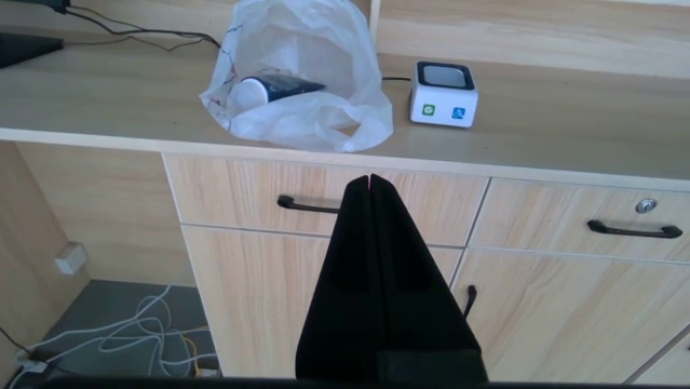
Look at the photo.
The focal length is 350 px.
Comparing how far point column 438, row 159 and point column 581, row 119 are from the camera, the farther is point column 581, row 119.
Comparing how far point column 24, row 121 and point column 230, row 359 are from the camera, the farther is point column 230, row 359.
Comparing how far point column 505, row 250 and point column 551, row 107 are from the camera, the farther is point column 551, row 107.
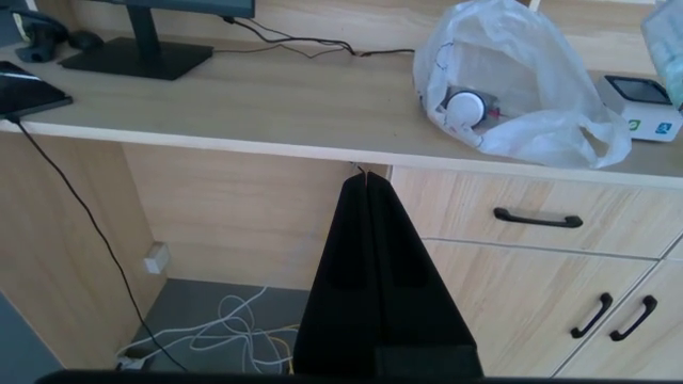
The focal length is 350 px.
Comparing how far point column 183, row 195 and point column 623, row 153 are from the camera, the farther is point column 183, row 195.
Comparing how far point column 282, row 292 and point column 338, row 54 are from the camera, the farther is point column 282, row 292.
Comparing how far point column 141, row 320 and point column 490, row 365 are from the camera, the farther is point column 141, row 320.
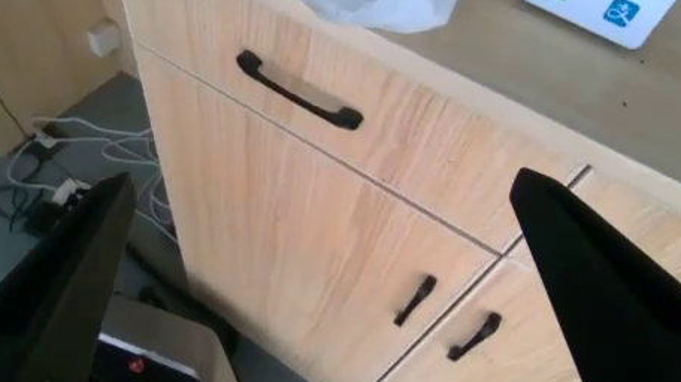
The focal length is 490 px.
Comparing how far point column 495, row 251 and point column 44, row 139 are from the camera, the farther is point column 44, row 139.
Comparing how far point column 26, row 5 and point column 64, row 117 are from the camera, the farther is point column 64, row 117.
